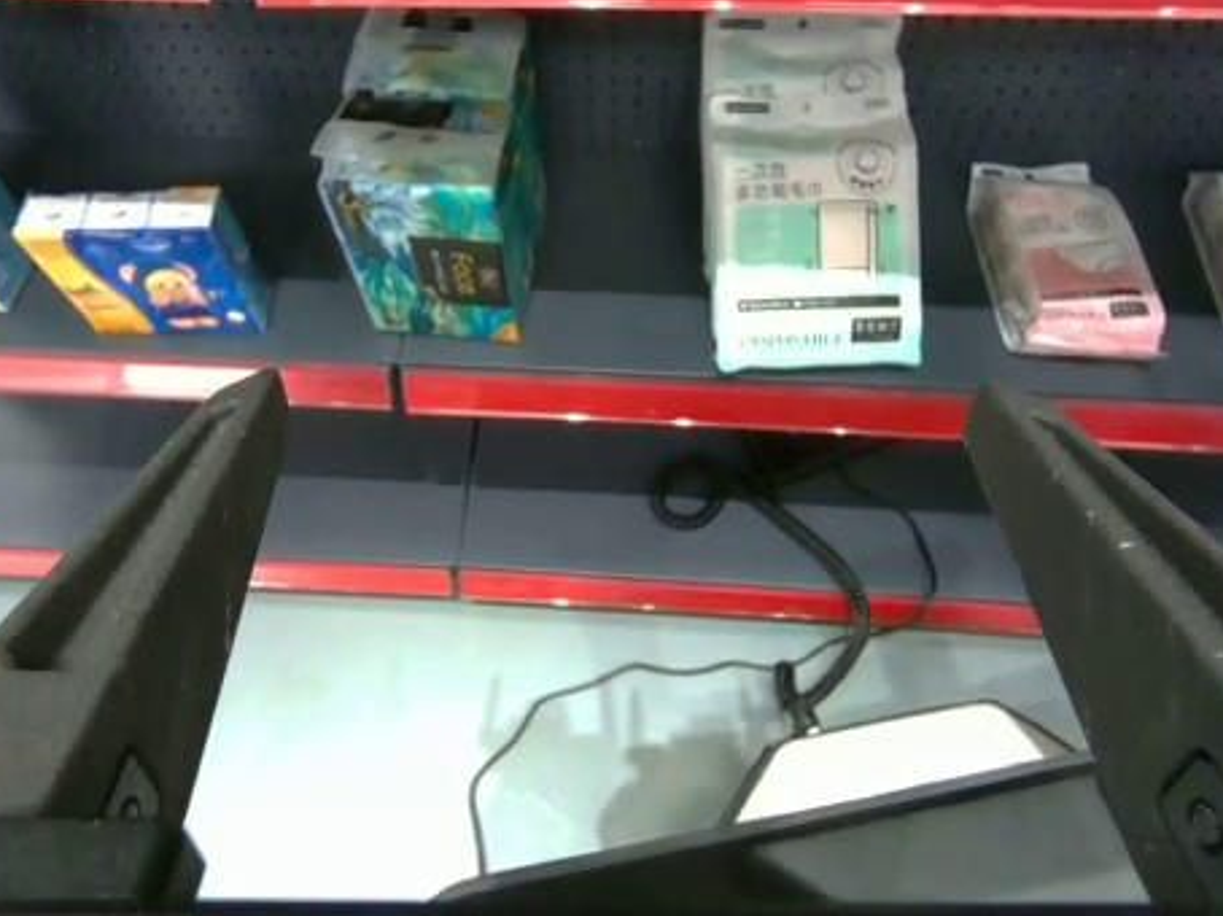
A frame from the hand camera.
Operator: Is the box at [141, 254] narrow enough to be grasped by fingers that can open only to 4 in?
Robot: Nope.
Operator: Vertically in the frame, which direction is the shelf lip from the box at [141, 254]: down or up?
Robot: Down.
Operator: The shelf lip doesn't move. Which way, right or left, does the box at [141, 254] need to travel in the image to reach it?
Robot: Right.
